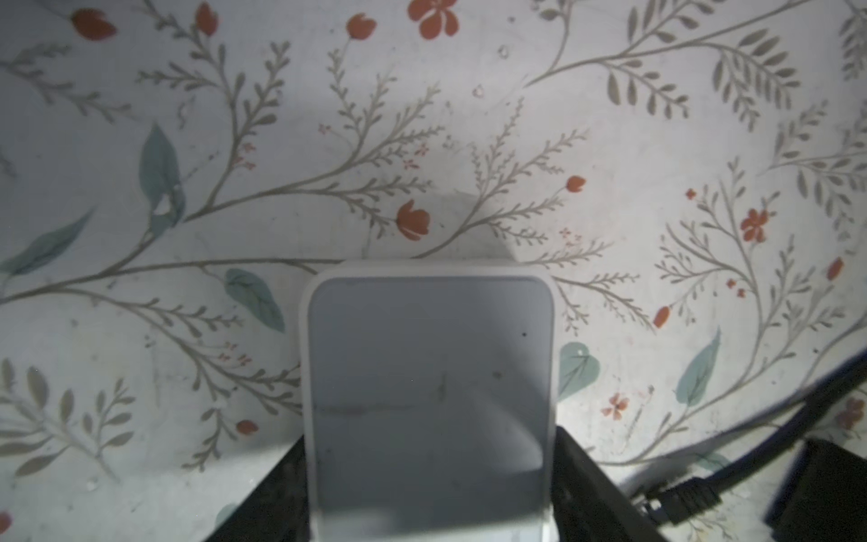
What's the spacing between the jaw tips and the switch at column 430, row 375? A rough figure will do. 3 cm
